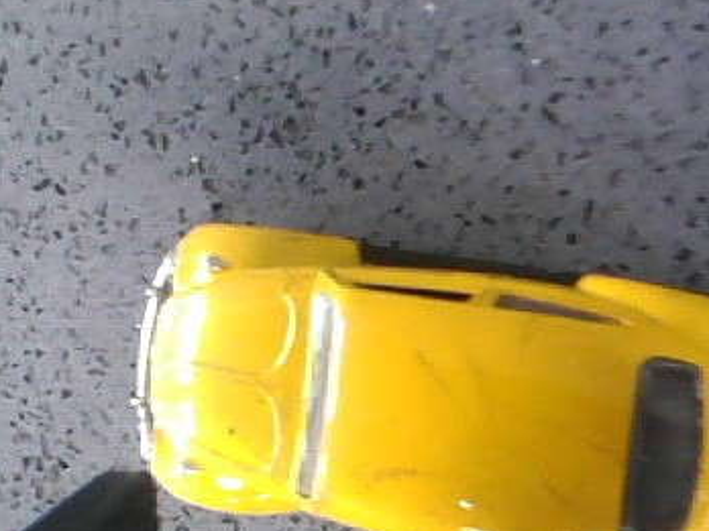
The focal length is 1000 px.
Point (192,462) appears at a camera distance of 16.0 centimeters.
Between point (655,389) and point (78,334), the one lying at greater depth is point (78,334).
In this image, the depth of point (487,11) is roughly 17.4 centimeters.
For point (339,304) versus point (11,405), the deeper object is point (11,405).
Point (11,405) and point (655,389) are 12.5 centimeters apart.
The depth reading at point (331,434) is 14.3 centimeters.
